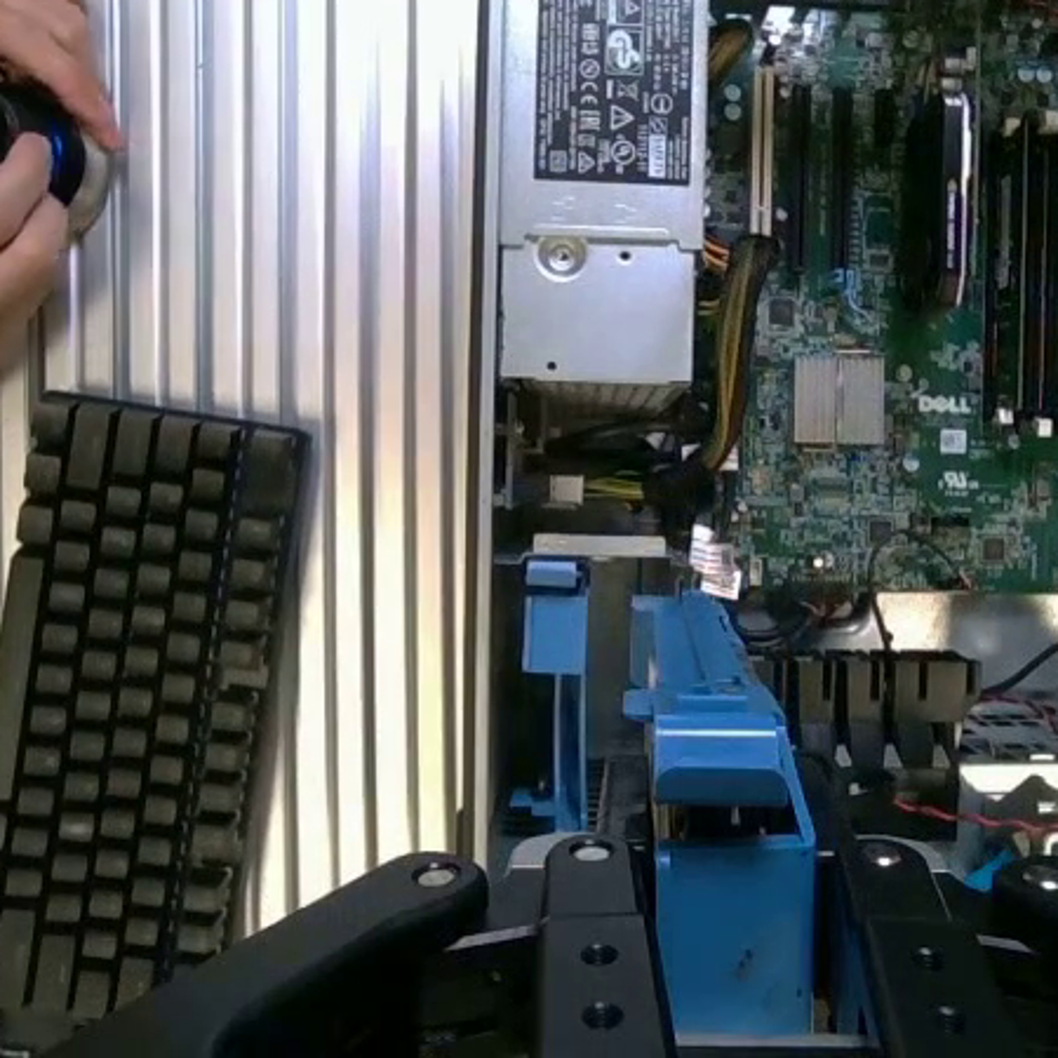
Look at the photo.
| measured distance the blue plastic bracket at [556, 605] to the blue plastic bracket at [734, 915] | 20.6 centimeters |
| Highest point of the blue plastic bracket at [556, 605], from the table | 16.8 centimeters |
